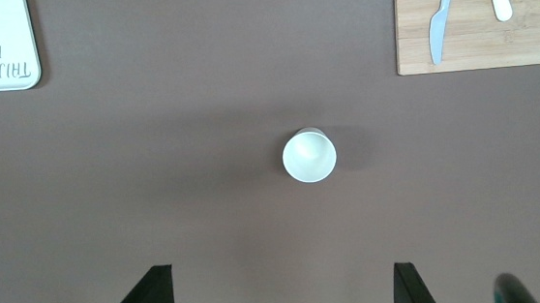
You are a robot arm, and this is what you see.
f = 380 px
Prompt: How far forward, along the gripper's axis, is the cup from the tips of the jaws?
Response: about 41.4 centimetres

Prompt: Relative to the hand, does the cup fall on the left or right?
Response: right

